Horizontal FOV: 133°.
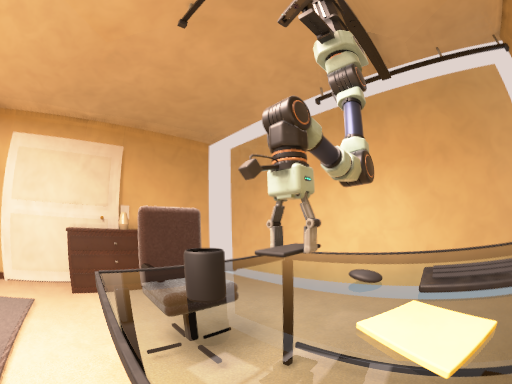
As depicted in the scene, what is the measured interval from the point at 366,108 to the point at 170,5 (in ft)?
8.900

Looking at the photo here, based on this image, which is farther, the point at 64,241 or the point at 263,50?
the point at 64,241

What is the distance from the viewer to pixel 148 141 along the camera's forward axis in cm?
358.9

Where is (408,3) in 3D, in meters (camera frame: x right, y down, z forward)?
(1.290, -1.595, 1.053)

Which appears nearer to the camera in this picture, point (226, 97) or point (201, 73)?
point (201, 73)

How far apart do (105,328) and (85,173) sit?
7.674ft

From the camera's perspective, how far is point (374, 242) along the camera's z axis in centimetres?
253.9

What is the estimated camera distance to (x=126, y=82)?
215.4 centimetres

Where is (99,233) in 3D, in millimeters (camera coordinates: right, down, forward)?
(-2005, 532, 2307)

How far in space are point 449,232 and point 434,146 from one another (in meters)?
1.039

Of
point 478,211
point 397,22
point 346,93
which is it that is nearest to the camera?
point 346,93

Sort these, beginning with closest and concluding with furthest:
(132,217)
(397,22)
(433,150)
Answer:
(397,22) → (433,150) → (132,217)

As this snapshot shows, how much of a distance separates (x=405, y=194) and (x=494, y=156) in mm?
1304

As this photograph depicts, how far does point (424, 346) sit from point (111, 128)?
13.660 ft

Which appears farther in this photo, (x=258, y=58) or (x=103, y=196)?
(x=103, y=196)

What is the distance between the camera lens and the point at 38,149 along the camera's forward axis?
208.0 cm

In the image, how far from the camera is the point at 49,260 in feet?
6.741

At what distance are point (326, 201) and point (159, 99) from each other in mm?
2791

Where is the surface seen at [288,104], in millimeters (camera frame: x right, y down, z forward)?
(56, -150, 355)

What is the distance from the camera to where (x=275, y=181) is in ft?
1.236

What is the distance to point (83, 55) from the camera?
1.494 meters

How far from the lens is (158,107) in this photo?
2872mm

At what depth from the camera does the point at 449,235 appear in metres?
1.830
